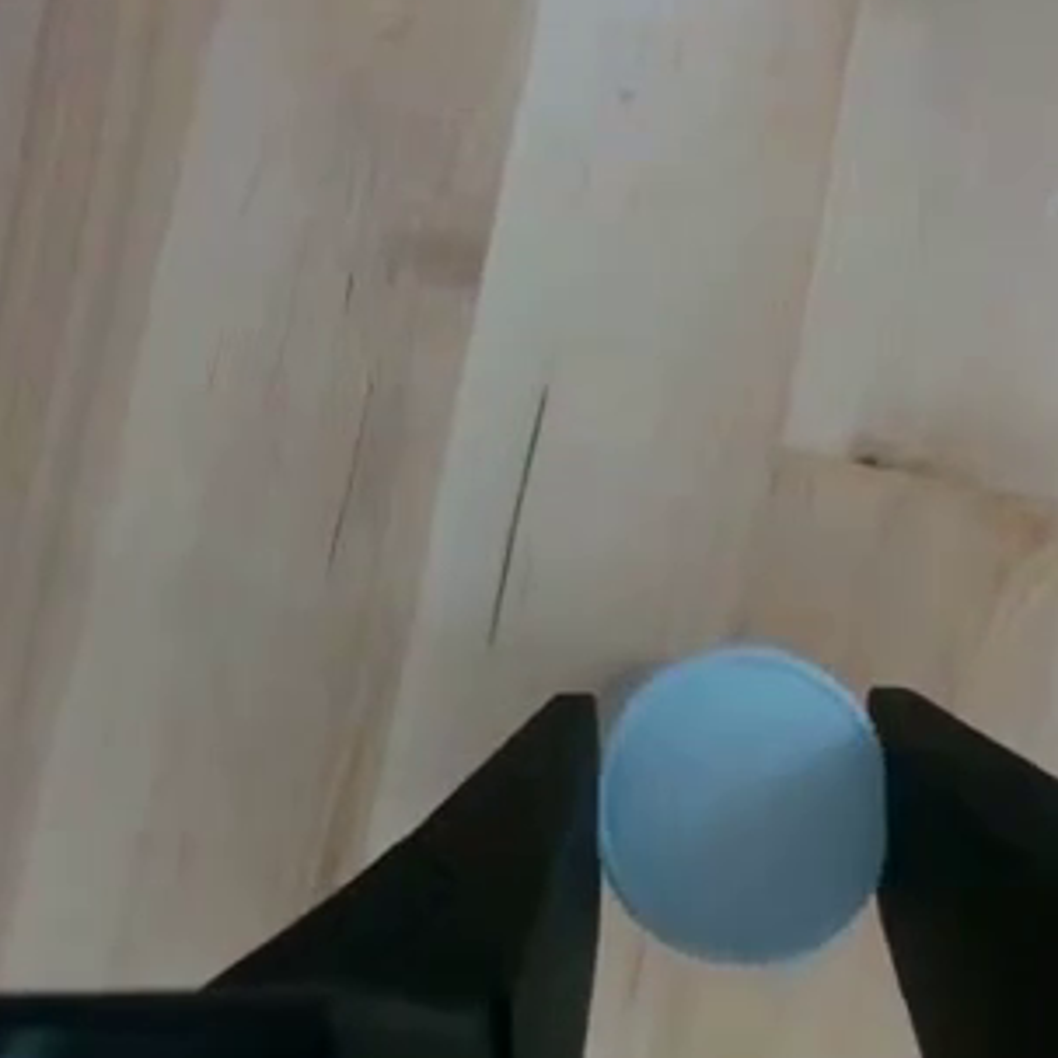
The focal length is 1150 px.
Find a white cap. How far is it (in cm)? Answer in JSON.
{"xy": [741, 776], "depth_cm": 9.3}
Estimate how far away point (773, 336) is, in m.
0.158
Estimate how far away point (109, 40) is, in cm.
15.5
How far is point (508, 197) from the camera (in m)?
0.157
